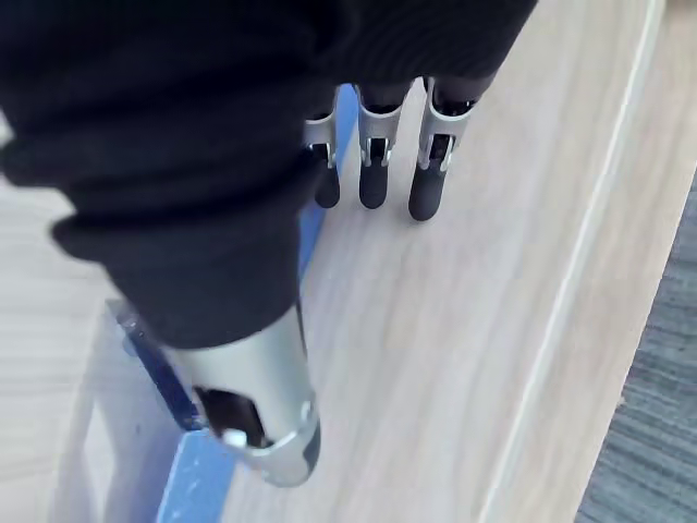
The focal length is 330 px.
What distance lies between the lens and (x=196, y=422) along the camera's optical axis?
168 millimetres

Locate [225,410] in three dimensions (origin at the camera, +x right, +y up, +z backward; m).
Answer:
(-0.023, -0.028, -0.068)

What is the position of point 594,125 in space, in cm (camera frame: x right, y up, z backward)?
(10.5, 6.1, -13.5)

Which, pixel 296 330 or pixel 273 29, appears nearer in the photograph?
pixel 273 29

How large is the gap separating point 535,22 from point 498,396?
175mm

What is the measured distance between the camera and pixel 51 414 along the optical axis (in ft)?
1.044

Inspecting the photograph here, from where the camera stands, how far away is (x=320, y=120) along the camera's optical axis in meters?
0.134

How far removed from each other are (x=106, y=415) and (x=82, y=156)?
0.984ft

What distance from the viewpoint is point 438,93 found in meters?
0.111

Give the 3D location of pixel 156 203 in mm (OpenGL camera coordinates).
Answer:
(-24, 9, -44)

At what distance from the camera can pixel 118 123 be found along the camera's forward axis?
3.8cm

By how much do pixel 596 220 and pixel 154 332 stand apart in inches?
5.98

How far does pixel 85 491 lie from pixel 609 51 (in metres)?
0.452

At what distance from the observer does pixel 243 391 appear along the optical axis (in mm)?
66

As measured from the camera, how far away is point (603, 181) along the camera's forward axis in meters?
0.128

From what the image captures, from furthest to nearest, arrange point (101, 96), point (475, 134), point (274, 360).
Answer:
point (475, 134)
point (274, 360)
point (101, 96)

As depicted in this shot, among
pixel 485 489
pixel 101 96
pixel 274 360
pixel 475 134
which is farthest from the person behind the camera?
pixel 475 134

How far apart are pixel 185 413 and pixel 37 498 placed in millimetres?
305

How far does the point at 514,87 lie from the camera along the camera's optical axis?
15.3 centimetres

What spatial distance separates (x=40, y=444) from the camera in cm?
31.7

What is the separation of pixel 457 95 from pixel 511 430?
0.395 feet

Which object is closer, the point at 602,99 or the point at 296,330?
the point at 296,330

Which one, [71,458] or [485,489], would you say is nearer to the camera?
[485,489]
